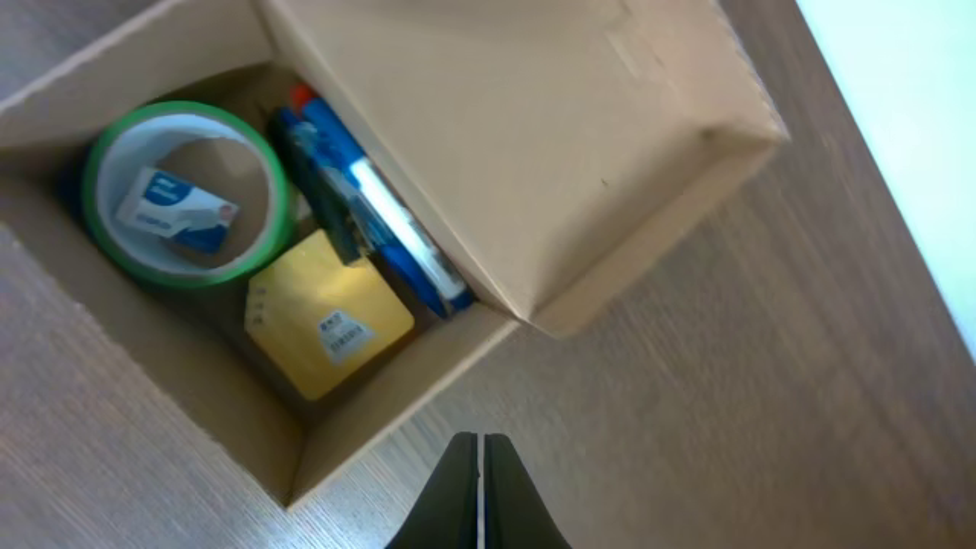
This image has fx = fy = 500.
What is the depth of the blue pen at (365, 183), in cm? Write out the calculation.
Real size ≈ 15.4 cm
Edge pixels: (292, 89), (461, 308)
Size in the image = sqrt((461 - 292)^2 + (308 - 89)^2) = 277 px
Distance = focal length * real size / size in the image = 500 * 15.4 / 277 = 27.8 cm
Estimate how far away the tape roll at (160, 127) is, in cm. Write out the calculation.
Real size ≈ 8.9 cm
Edge pixels: (186, 101), (186, 287)
Size in the image = 287 - 101 = 186 px
Distance = focal length * real size / size in the image = 500 * 8.9 / 186 = 23.9 cm
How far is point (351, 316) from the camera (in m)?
0.291
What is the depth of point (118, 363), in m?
0.282
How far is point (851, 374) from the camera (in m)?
0.400
